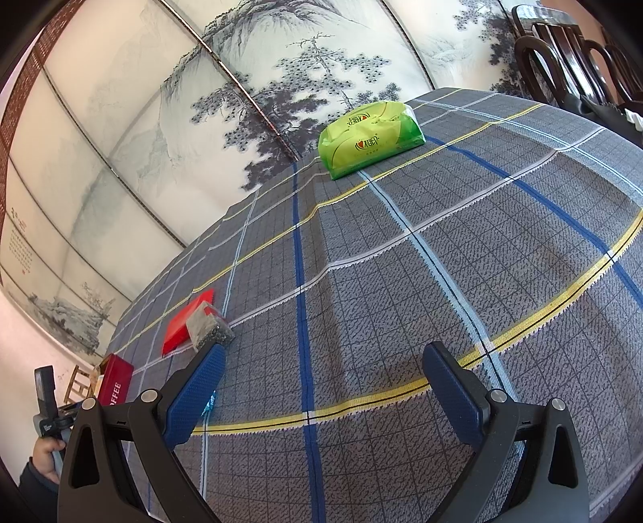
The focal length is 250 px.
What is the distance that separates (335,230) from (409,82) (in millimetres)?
656

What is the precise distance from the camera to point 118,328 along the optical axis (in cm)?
65.5

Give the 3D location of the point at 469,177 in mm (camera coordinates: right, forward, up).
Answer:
(131, 181, 85)

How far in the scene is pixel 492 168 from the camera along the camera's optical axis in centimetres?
17.1

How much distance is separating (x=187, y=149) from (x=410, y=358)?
747mm

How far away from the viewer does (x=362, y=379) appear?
0.125m

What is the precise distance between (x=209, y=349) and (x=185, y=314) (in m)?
0.234

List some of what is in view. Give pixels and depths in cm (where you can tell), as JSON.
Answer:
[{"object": "green tissue pack", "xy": [370, 137], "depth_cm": 26.6}, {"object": "red packet", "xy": [181, 327], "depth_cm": 26.8}, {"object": "dark clear packet", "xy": [209, 326]}, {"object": "grey plaid cloth", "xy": [402, 282], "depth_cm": 15.6}]

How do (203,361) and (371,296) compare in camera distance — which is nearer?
(203,361)

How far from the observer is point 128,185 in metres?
0.601

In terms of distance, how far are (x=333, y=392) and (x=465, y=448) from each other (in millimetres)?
79

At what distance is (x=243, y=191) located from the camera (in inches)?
27.17

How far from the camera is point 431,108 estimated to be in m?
0.342

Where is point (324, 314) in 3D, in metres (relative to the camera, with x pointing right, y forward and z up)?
(0.001, 0.171, -0.029)

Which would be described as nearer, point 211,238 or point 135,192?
point 211,238

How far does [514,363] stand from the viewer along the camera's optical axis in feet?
0.278

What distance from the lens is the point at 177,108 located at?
48.7cm

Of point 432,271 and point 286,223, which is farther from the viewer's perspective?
point 286,223
